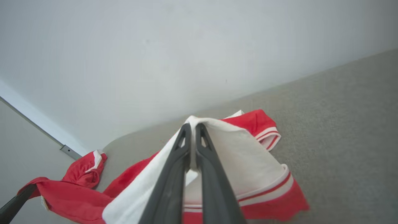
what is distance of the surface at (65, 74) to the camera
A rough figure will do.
666 millimetres
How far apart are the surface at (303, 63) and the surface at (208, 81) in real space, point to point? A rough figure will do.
286 millimetres
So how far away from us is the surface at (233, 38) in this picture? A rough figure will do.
431 millimetres
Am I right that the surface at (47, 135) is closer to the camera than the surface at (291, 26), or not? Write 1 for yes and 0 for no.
0
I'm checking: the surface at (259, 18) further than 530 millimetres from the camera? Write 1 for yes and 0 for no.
0
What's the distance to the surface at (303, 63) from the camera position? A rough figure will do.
429 millimetres
